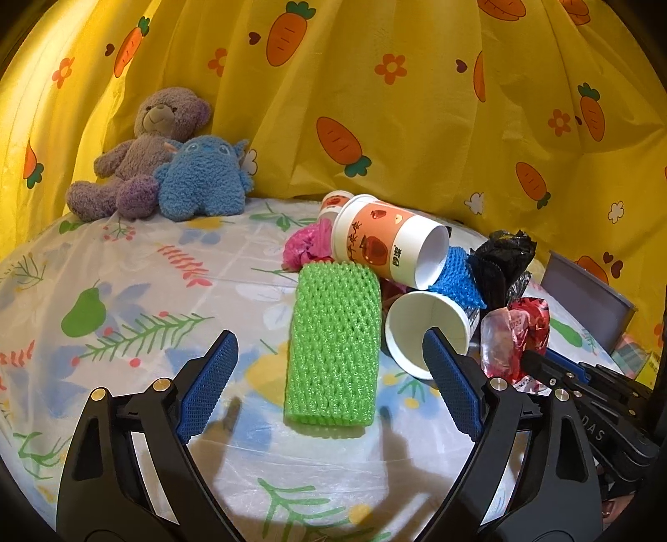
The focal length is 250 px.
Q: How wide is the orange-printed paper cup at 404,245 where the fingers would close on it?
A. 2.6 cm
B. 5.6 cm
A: B
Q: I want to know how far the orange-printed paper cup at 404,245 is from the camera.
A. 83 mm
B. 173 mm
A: B
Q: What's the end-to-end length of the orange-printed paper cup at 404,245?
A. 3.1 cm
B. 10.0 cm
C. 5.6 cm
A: B
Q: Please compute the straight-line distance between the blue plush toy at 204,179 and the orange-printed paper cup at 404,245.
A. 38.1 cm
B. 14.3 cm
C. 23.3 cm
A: A
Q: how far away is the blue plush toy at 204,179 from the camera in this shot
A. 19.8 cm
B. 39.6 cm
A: B
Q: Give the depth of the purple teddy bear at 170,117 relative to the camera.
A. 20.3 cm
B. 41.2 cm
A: B
